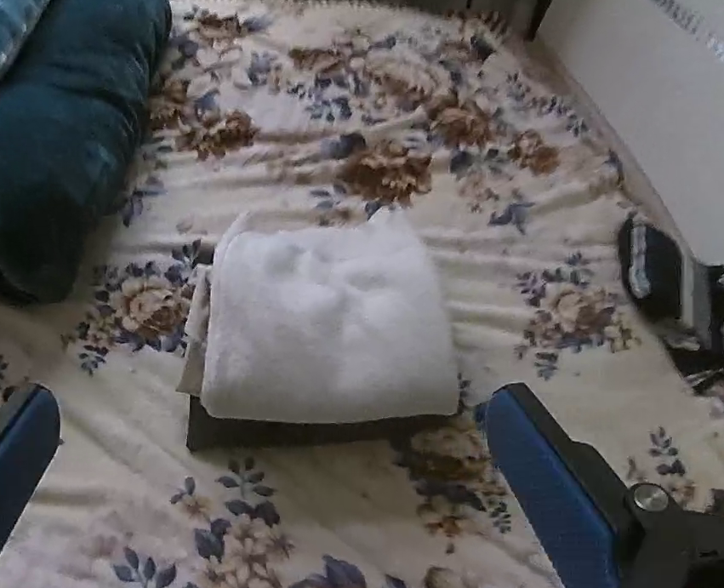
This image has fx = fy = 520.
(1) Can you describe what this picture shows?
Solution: A folded white cloth lies on top of darker material on a cream, floral-patterned bed cover, with a dark green cushion at the upper left and two blue-padded gripper fingers at the lower edges.
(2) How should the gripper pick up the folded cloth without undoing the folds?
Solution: Grip all the layers together and lift slowly.
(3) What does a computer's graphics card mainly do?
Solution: It renders images for the display.
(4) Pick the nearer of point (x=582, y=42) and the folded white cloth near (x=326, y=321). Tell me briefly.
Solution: Looks like the folded white cloth near (x=326, y=321).
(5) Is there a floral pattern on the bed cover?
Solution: Yes, it has flowers and leaves.
